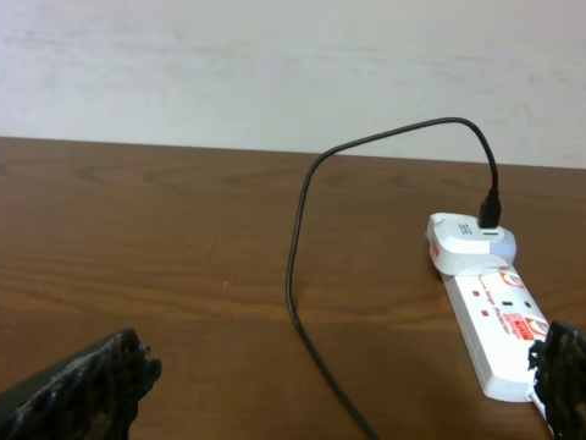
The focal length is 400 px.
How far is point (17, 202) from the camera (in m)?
0.448
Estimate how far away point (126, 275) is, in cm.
35.2
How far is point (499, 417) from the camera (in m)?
0.254
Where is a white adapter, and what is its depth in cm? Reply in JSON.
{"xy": [502, 322], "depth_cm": 29.4}
